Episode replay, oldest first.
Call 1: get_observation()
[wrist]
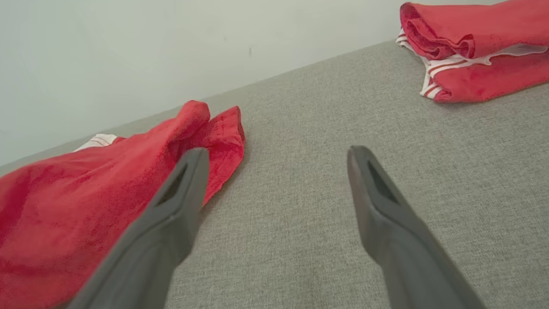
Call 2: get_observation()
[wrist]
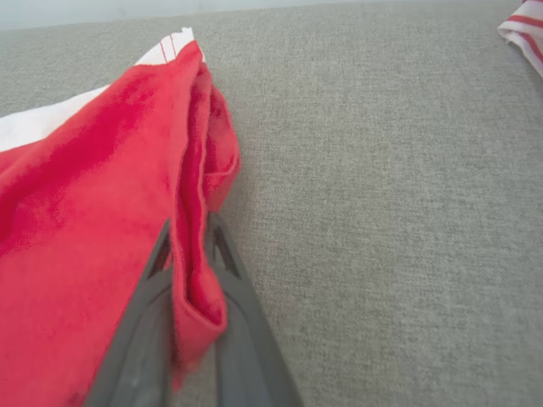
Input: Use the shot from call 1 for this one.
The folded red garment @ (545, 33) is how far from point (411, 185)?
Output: 15.3 centimeters.
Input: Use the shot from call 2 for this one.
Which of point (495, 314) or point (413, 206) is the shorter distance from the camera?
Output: Point (495, 314).
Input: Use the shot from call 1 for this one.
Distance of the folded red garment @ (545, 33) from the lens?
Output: 23.6 centimeters.
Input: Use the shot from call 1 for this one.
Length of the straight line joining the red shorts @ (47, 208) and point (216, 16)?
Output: 43.3 centimeters.
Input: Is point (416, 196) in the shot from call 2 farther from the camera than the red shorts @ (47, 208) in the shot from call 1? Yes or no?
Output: No.
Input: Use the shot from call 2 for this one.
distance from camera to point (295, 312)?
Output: 13.2 centimeters.
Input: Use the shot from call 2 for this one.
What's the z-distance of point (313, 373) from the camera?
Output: 12.0 centimeters.
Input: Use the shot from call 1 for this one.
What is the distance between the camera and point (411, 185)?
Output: 21.4 centimeters.
